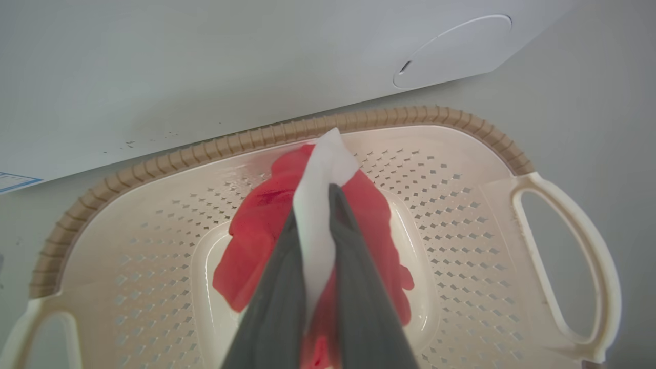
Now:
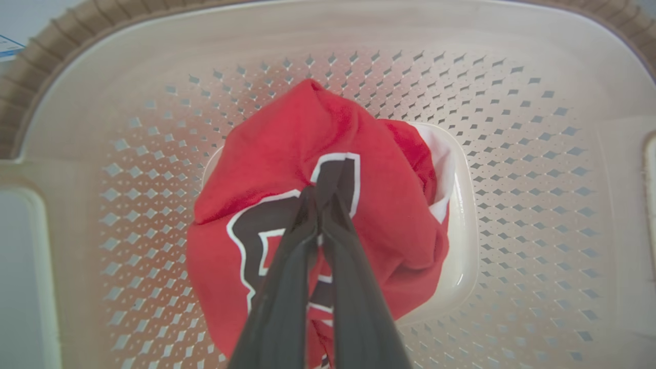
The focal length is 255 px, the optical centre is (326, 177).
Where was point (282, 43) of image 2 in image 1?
[238, 169]
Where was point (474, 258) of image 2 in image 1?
[434, 298]
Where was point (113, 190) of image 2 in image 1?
[120, 296]
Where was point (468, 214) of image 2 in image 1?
[421, 259]
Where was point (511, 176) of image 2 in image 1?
[442, 224]
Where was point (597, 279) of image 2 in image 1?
[515, 305]
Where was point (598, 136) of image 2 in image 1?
[484, 193]
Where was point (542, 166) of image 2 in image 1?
[458, 216]
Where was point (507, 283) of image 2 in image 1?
[461, 316]
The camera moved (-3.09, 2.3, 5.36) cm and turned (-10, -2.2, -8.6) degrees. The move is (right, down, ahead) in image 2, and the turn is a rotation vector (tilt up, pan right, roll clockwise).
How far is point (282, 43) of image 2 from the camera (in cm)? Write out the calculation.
In image 1: (238, 169)
Lens distortion: small
Corrected for the turn = (238, 169) rotated by (10, 2.2, 8.6) degrees = (252, 112)
Parallax in y = 112 − 43 = 69 px
Pixels from centre = 112 − 177 = -65 px
Depth = (focal length × move down − pixels from centre × move ahead) ÷ parallax = (255 × 2.3 − (-65) × 5.36) ÷ 69 = (586.5 − (-348.4)) ÷ 69 = 934.9 ÷ 69 = 13.5 cm
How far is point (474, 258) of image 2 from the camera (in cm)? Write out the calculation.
In image 1: (434, 298)
Lens distortion: small
Corrected for the turn = (434, 298) rotated by (10, 2.2, 8.6) degrees = (423, 263)
Parallax in x = 423 − 474 = -51 px
Pixels from centre = 423 − 326 = 97 px
Depth = (focal length × move right − pixels from centre × move ahead) ÷ parallax = (255 × (-3.09) − 97 × 5.36) ÷ (-51) = (-787.95 − 519.92) ÷ (-51) = -1307.87 ÷ (-51) = 25.6 cm
